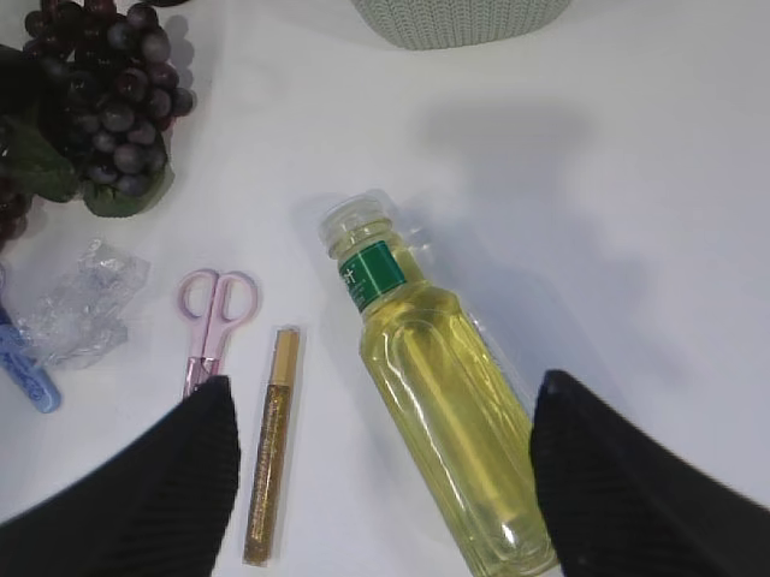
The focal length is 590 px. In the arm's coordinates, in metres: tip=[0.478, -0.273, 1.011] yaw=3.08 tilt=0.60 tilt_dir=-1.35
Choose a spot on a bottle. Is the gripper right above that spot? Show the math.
Bottle: pixel (458, 415)
Going straight down, the gripper lands at: (440, 366)
Offset right in the picture ≈ 0.008 m
Offset up in the picture ≈ -0.024 m
Picture right, in the arm's axes = (cos(yaw), sin(yaw)) = (cos(3.08), sin(3.08)) = (-0.998, 0.062)
Picture up, in the arm's axes = (-sin(yaw), cos(yaw)) = (-0.062, -0.998)
Move = offset right × picture right + offset up × picture up = 0.008 × (-0.998, 0.062) + (-0.024) × (-0.062, -0.998) = (-0.006, 0.024) m
New position = tip + move = (0.478, -0.273) + (-0.006, 0.024) = (0.472, -0.249) m
Length of the move = √((-0.006)² + 0.024²) = 0.025 m
Lined up (within 0.02 m)? 0.025 ≥ 0.02, so no
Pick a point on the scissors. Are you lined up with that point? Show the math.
Scissors: pixel (212, 327)
Going straight down, the gripper lands at: (440, 366)
Offset right in the picture ≈ -0.144 m
Offset up in the picture ≈ 0.022 m
Picture right, in the arm's axes = (cos(yaw), sin(yaw)) = (cos(3.08), sin(3.08)) = (-0.998, 0.062)
Picture up, in the arm's axes = (-sin(yaw), cos(yaw)) = (-0.062, -0.998)
Move = offset right × picture right + offset up × picture up = -0.144 × (-0.998, 0.062) + 0.022 × (-0.062, -0.998) = (0.142, -0.031) m
New position = tip + move = (0.478, -0.273) + (0.142, -0.031) = (0.620, -0.304) m
Length of the move = √(0.142² + (-0.031)²) = 0.145 m
Lined up (within 0.02 m)? 0.145 ≥ 0.02, so no
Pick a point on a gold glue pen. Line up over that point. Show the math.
Gold glue pen: pixel (268, 471)
Going straight down, the gripper lands at: (440, 366)
Offset right in the picture ≈ -0.101 m
Offset up in the picture ≈ -0.059 m
Picture right, in the arm's axes = (cos(yaw), sin(yaw)) = (cos(3.08), sin(3.08)) = (-0.998, 0.062)
Picture up, in the arm's axes = (-sin(yaw), cos(yaw)) = (-0.062, -0.998)
Move = offset right × picture right + offset up × picture up = -0.101 × (-0.998, 0.062) + (-0.059) × (-0.062, -0.998) = (0.104, 0.053) m
New position = tip + move = (0.478, -0.273) + (0.104, 0.053) = (0.582, -0.220) m
Length of the move = √(0.104² + 0.053²) = 0.117 m
Lined up already (within 0.02 m)? 0.117 ≥ 0.02, so no
